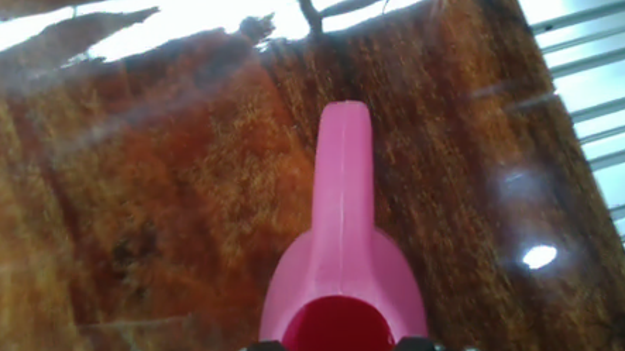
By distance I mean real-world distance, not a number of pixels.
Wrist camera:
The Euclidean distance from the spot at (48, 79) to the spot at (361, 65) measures 24.3 centimetres.
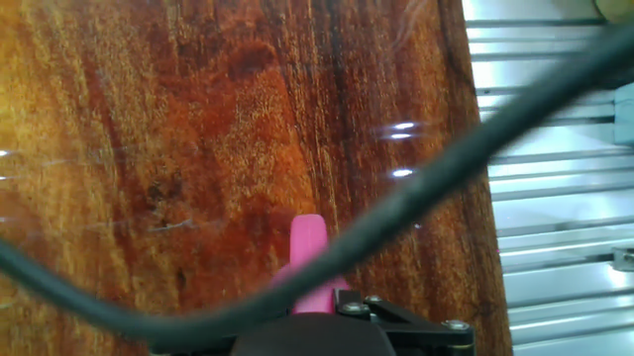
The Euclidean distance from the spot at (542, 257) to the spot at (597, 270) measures 7.0 centimetres.
